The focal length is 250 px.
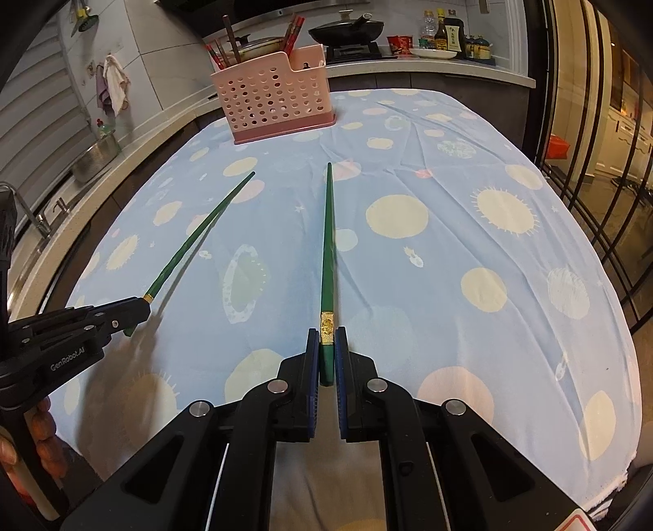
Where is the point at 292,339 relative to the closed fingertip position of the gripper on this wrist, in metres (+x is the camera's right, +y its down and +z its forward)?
(-0.022, 0.002, 0.018)

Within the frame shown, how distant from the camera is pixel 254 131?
1.219 feet

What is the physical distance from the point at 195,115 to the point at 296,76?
0.697 m

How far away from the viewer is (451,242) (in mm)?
171

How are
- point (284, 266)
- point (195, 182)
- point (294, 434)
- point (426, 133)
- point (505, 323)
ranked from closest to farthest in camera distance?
point (294, 434) → point (505, 323) → point (284, 266) → point (426, 133) → point (195, 182)

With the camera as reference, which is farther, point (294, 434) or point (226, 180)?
point (226, 180)

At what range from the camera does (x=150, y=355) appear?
0.155 m

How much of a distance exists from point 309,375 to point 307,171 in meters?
0.238

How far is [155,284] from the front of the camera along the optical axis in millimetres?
178

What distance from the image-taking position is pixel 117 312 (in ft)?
0.418

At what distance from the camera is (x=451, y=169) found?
23.0 centimetres

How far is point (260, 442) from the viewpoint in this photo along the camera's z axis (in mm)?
50

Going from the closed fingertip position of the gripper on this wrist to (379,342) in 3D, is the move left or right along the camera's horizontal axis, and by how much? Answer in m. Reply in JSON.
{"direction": "right", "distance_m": 0.027}

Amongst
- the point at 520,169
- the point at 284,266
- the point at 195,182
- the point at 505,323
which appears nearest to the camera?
the point at 505,323

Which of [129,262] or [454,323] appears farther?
[129,262]

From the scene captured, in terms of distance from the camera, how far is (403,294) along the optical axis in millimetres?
153

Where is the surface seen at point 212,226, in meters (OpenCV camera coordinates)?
(-0.118, -0.049, 0.237)

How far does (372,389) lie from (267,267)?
0.444ft

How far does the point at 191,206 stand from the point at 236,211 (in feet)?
0.282

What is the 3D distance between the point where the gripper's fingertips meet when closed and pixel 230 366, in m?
0.066

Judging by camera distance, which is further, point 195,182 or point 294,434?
point 195,182

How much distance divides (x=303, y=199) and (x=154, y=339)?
0.183m

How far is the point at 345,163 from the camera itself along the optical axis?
264mm

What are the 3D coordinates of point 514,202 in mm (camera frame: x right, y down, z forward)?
(179, -69, 187)

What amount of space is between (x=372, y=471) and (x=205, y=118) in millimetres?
1069

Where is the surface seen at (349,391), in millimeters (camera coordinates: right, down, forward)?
(7, 37, 74)

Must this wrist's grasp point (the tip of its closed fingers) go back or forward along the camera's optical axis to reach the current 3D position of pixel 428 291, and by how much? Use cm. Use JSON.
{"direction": "forward", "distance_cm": 2.1}
